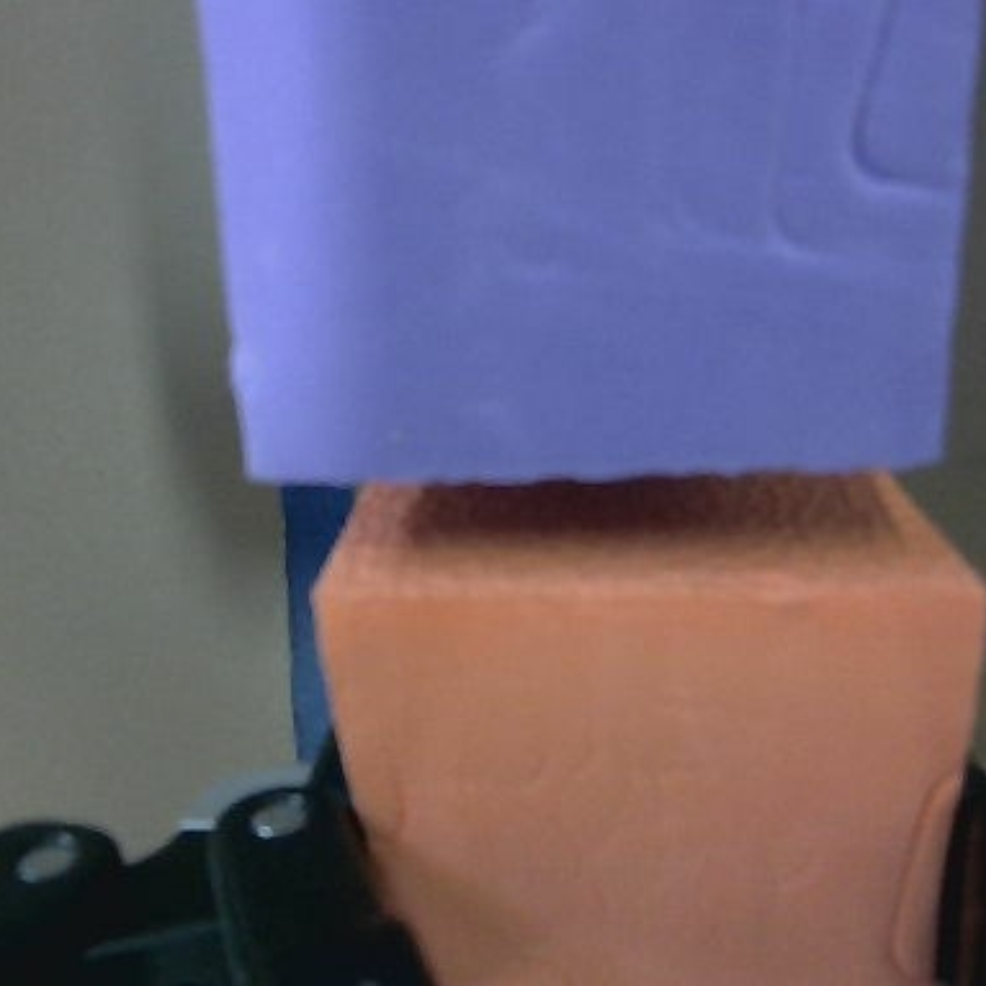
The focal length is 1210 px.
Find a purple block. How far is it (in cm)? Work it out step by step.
Location: (590, 75)
Endpoints: (214, 136), (966, 136)
Size in pixels = 966 - 214 = 752 px
Real size ≈ 5.8 cm
Depth = focal length * real size / size in pixels = 1210 * 5.8 / 752 = 9.3 cm
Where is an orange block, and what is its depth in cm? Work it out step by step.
Location: (655, 719)
Endpoints: (343, 751), (966, 751)
Size in pixels = 966 - 343 = 623 px
Real size ≈ 5.6 cm
Depth = focal length * real size / size in pixels = 1210 * 5.6 / 623 = 10.9 cm
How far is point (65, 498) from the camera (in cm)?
16.8
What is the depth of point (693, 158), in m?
0.093
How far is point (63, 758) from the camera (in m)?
0.179
